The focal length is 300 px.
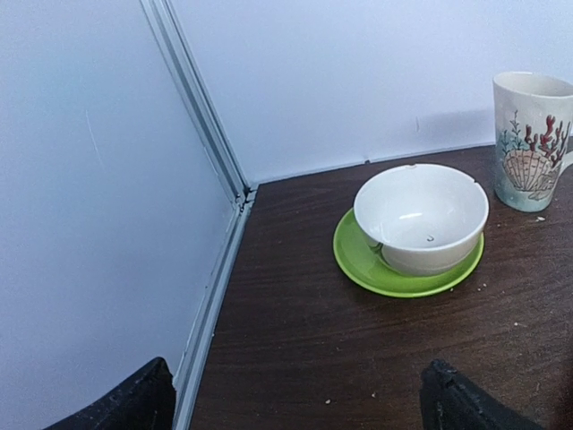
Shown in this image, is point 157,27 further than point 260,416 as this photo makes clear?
Yes

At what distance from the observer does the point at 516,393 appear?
15.1 cm

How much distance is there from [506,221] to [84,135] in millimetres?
430

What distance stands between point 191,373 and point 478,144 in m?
0.489

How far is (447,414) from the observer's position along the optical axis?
0.074 m

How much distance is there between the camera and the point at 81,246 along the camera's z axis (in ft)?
0.665

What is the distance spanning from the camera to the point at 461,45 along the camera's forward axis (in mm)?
330

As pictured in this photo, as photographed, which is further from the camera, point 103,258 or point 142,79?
point 142,79

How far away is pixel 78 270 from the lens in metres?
0.194

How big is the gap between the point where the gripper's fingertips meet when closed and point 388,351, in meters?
0.150

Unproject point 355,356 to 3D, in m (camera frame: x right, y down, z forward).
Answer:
(0.049, 0.105, 0.221)

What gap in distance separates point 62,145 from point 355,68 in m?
0.369

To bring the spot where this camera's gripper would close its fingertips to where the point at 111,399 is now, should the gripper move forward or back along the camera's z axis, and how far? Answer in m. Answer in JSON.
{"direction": "back", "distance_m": 0.032}

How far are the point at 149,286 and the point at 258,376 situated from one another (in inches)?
5.45

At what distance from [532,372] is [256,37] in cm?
48.5

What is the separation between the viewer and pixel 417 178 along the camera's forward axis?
0.901 feet

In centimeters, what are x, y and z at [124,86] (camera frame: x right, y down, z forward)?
(-18.9, -15.4, 27.6)

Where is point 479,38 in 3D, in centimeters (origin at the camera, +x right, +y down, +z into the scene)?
(26.4, -26.4, 31.8)

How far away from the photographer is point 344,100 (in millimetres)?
413

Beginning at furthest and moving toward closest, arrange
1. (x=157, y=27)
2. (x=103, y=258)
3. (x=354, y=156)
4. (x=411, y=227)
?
(x=354, y=156) → (x=157, y=27) → (x=411, y=227) → (x=103, y=258)

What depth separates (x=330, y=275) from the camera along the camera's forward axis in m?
0.295

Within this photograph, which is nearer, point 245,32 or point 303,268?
point 303,268

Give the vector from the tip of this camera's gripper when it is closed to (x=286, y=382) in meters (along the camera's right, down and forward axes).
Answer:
(-0.008, 0.074, 0.127)

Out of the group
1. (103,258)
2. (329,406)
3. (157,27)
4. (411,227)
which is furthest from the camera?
(157,27)

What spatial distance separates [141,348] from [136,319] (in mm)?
27

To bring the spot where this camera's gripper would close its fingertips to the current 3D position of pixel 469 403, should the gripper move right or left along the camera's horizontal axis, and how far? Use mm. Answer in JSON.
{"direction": "right", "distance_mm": 46}

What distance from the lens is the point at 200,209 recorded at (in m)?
0.398
